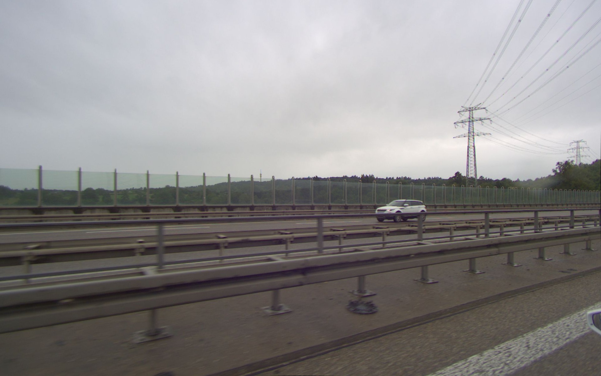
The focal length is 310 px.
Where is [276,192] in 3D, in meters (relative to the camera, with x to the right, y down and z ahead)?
(-2.33, 0.16, 27.70)

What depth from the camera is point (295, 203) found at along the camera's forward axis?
28276 mm

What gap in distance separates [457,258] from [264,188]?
894 inches

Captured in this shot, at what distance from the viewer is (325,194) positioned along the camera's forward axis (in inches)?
1198

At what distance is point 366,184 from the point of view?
3299 centimetres

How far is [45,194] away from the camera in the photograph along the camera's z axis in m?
19.4

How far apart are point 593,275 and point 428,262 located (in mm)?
3940

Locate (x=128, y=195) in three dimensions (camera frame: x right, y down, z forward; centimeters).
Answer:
(-1225, 39, 2164)

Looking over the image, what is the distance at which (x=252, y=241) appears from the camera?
5854 millimetres

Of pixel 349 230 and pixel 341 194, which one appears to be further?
pixel 341 194

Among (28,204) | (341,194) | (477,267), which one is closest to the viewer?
(477,267)

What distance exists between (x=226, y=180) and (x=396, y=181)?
1997 centimetres

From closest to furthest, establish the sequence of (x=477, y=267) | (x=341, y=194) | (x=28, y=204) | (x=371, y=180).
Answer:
(x=477, y=267) < (x=28, y=204) < (x=341, y=194) < (x=371, y=180)

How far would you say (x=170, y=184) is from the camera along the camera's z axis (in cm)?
2314

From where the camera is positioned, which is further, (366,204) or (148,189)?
(366,204)

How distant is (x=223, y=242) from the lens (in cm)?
544

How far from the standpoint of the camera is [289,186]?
93.0 ft

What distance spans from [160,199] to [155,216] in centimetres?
129

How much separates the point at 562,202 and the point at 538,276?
68056mm

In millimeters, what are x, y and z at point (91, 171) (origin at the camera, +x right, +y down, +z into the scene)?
(-14115, -1204, 20596)

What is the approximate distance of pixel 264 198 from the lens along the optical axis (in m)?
26.9

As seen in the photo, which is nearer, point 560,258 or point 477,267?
point 477,267

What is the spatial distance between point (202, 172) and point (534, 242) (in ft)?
72.5
